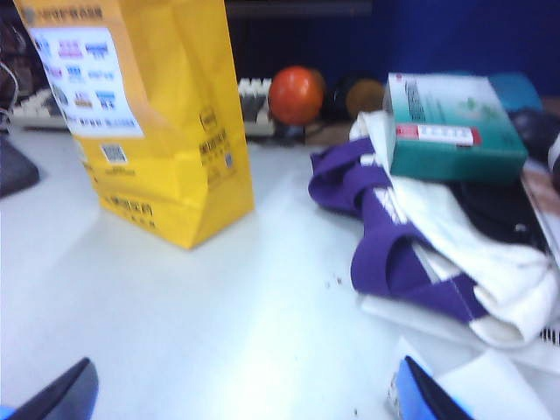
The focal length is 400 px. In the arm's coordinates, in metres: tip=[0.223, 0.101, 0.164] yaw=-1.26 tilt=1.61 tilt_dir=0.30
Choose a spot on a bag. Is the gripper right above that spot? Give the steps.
Bag: at (141, 72)
Spot straight below the gripper: below the picture
Gap right in the picture ≈ -0.098 m
Gap up in the picture ≈ 0.235 m
Picture right, in the arm's axes = (cos(yaw), sin(yaw)) = (cos(-1.26), sin(-1.26)) = (0.306, -0.952)
Picture up, in the arm's axes = (-sin(yaw), cos(yaw)) = (0.952, 0.306)
Move = gap right × picture right + gap up × picture up = -0.098 × (0.306, -0.952) + 0.235 × (0.952, 0.306) = (0.194, 0.165) m
New position = tip + move = (0.223, 0.101) + (0.194, 0.165) = (0.417, 0.266) m
Distance to move = √(0.194² + 0.165²) = 0.255 m
Lined up (within 0.02 m)? 0.255 ≥ 0.02, so no
